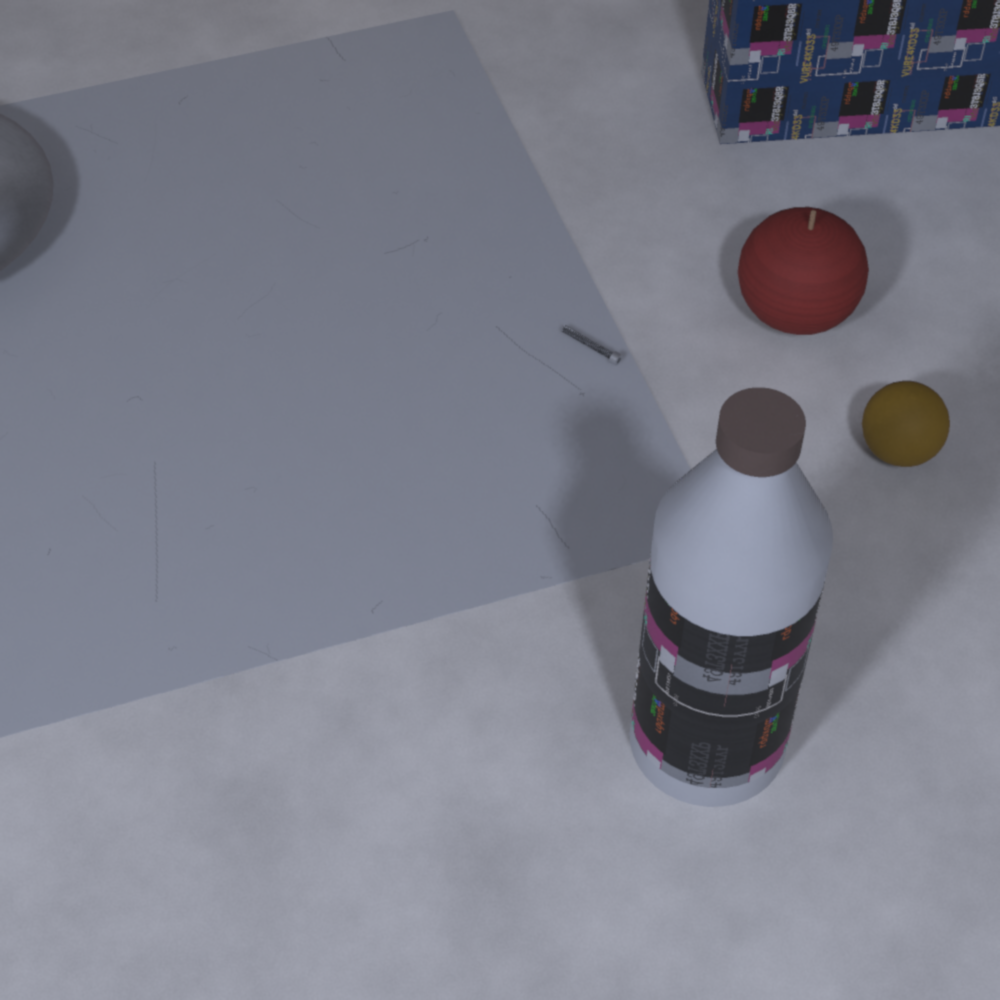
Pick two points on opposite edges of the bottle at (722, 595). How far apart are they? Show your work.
Physical size ≈ 6.4 cm
Edge pixels: (647, 584), (818, 609)
Size in pixels = √((818 − 647)² + (609 − 584)²) = 173 px
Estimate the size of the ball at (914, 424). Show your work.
Physical size ≈ 3.9 cm
Edge pixels: (862, 424), (949, 424)
Size in pixels = 949 − 862 = 87 px
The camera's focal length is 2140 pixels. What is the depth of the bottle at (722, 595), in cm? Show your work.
Depth = focal length × physical size / size in pixels = 2140 × 6.4 / 173 = 79.2 cm
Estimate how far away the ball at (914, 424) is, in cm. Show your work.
Depth = focal length × physical size / size in pixels = 2140 × 3.9 / 87 = 95.9 cm
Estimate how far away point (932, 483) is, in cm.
98.8
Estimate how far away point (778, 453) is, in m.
0.730
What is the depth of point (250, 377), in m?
1.021
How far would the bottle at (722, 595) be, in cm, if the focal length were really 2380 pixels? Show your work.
Depth = focal length × physical size / size in pixels = 2380 × 6.4 / 173 = 88.0 cm
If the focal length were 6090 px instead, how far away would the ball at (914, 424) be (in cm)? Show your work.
Depth = focal length × physical size / size in pixels = 6090 × 3.9 / 87 = 273.0 cm
